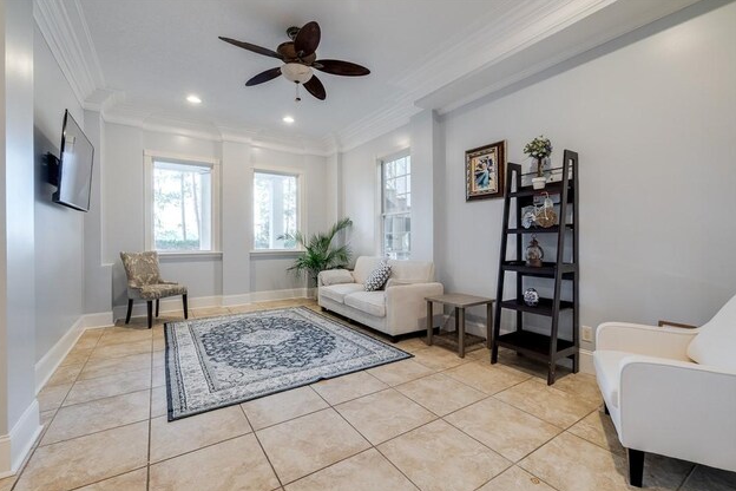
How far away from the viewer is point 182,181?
493 centimetres

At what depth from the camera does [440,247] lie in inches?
149

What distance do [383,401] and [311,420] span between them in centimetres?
48

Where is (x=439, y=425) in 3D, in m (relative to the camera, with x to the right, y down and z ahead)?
(0.40, 1.01, 1.83)

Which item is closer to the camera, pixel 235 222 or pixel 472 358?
pixel 472 358

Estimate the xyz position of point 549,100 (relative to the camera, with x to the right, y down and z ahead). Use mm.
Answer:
(1561, -1245, 2808)

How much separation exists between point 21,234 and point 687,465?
3356 millimetres

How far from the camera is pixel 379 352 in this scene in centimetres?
300

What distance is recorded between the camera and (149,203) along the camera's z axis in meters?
4.58

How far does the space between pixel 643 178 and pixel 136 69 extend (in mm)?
4660

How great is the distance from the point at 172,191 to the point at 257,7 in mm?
3306

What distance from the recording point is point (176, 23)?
265 centimetres

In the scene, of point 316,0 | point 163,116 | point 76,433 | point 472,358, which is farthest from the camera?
point 163,116

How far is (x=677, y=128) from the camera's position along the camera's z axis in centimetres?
213

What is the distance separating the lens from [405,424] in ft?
6.04

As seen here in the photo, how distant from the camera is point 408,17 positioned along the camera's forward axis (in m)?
2.57

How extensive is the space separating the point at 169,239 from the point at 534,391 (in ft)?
16.2

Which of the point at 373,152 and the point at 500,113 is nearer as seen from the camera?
the point at 500,113

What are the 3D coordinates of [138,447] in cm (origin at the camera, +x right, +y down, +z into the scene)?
(-115, 101, 163)

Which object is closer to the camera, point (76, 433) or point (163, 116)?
point (76, 433)

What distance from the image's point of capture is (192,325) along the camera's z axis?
12.8ft

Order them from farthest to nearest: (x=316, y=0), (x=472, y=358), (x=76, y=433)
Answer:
(x=472, y=358)
(x=316, y=0)
(x=76, y=433)

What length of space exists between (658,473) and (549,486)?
1.79ft
